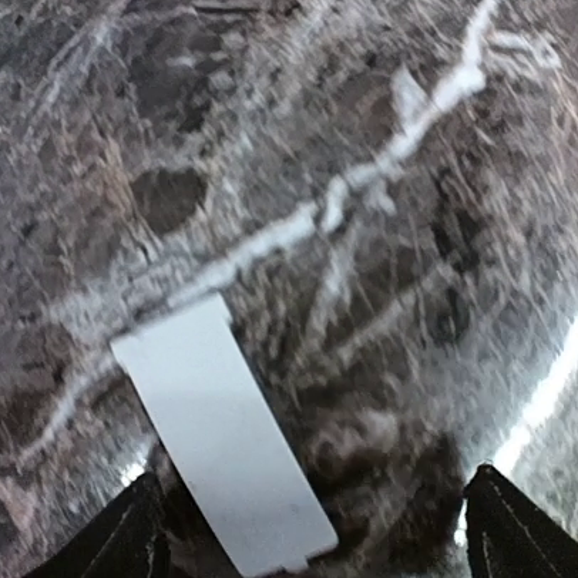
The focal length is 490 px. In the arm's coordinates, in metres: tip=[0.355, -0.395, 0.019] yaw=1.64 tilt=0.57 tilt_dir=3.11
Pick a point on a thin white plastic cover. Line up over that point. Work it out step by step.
Thin white plastic cover: pixel (184, 363)
Spot straight below the gripper: (317, 488)
Offset right in the picture ≈ -0.027 m
Offset up in the picture ≈ 0.028 m
Picture right, in the arm's axes = (cos(yaw), sin(yaw)) = (cos(1.64), sin(1.64)) = (-0.069, 0.998)
Picture up, in the arm's axes = (-sin(yaw), cos(yaw)) = (-0.998, -0.069)
Move = offset right · picture right + offset up · picture up = -0.027 · (-0.069, 0.998) + 0.028 · (-0.998, -0.069) = (-0.026, -0.029) m
Target = tip + move = (0.355, -0.395) + (-0.026, -0.029) = (0.329, -0.424) m
Distance to move = √((-0.026)² + (-0.029)²) = 0.039 m
Lined up before moving (within 0.02 m)? 0.039 ≥ 0.02, so no
